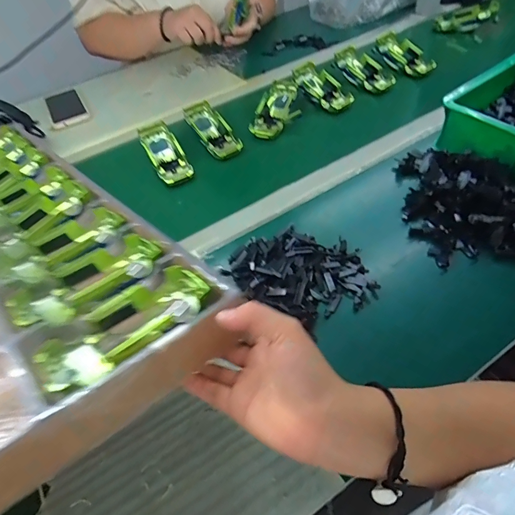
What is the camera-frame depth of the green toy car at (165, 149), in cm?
60.7
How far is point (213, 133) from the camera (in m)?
0.63
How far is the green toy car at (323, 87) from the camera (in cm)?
70.4
